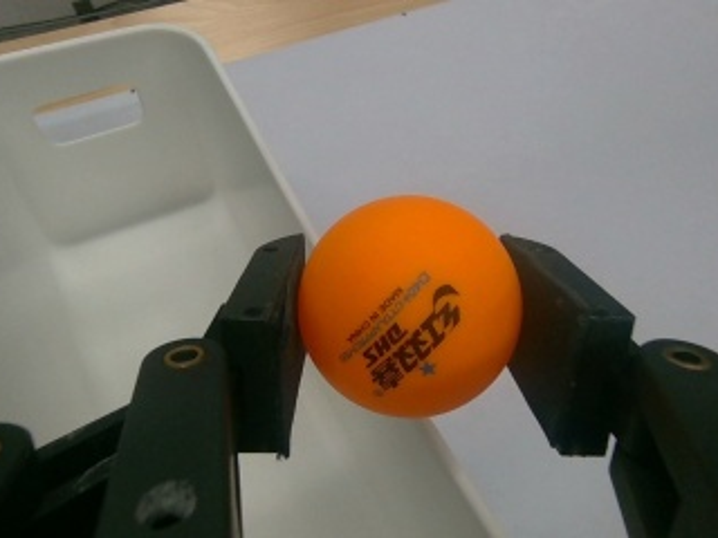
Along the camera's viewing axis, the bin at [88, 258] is 24.4 centimetres out.
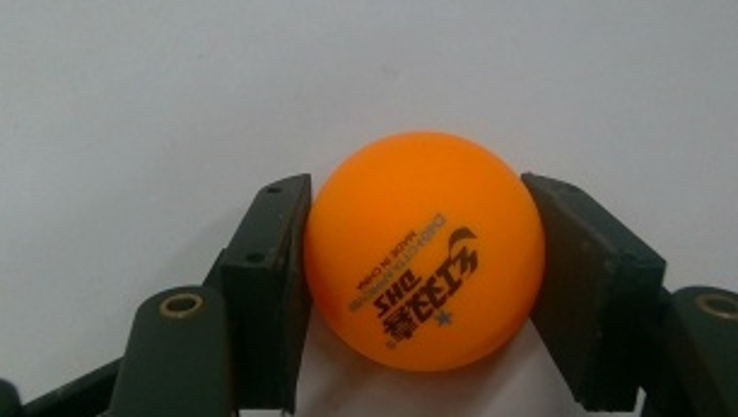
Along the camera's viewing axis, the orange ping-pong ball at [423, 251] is 6.2 centimetres out.
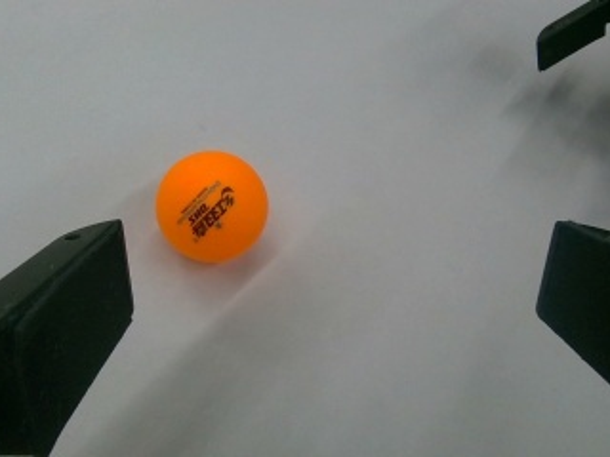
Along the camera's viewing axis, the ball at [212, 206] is 13.0 centimetres out.
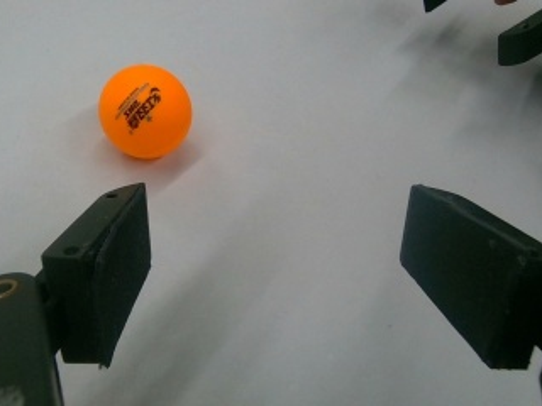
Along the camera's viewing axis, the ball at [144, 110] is 13.9 centimetres out.
